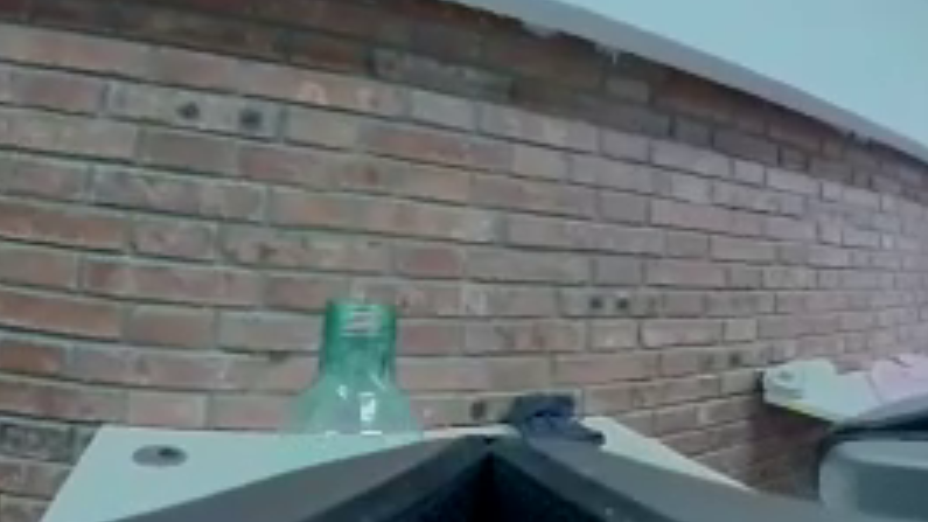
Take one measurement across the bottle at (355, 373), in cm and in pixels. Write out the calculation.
Physical size ≈ 10.4 cm
Opposite edges: (355, 303), (355, 432)
Size in the image = 432 - 303 = 129 px
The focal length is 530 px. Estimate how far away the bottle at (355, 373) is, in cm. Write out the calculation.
Distance = focal length × physical size / size in the image = 530 × 10.4 / 129 = 42.7 cm
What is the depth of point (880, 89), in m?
1.120
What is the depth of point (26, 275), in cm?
54.5
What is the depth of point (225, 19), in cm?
66.7
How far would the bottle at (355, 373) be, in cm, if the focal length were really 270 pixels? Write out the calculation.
Distance = focal length × physical size / size in the image = 270 × 10.4 / 129 = 21.8 cm
